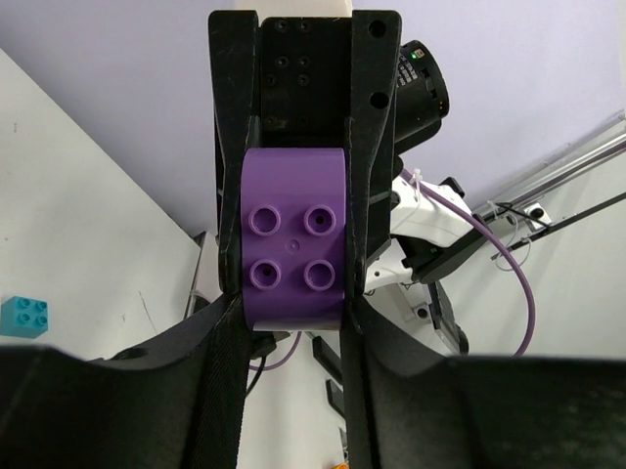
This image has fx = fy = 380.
Operator: Farther one, the purple brick at (293, 235) or the cyan brick at (23, 316)?
(A) the cyan brick (B) the purple brick
Robot: (A) the cyan brick
Operator: The purple brick at (293, 235) — how wide is it in reality?
(A) 3.1 centimetres (B) 1.5 centimetres
Robot: (A) 3.1 centimetres
Operator: Determine the length of the purple brick at (293, 235).
(A) 3.6 centimetres (B) 5.7 centimetres (C) 9.2 centimetres (D) 14.7 centimetres
Robot: (B) 5.7 centimetres
